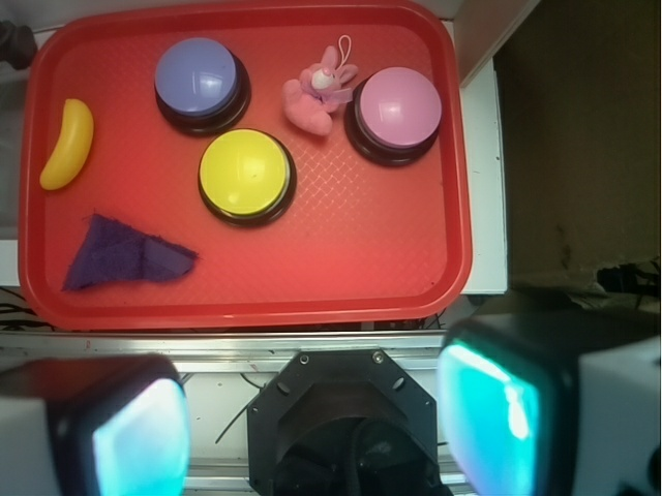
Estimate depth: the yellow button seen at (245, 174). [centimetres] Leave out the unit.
28.6

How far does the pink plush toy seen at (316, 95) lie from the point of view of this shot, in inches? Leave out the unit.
12.0

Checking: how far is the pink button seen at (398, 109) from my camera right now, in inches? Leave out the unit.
11.7

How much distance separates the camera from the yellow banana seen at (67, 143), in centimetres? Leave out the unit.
30.2

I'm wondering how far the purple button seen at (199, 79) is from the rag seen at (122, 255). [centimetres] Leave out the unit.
17.1

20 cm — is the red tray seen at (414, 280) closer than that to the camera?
no

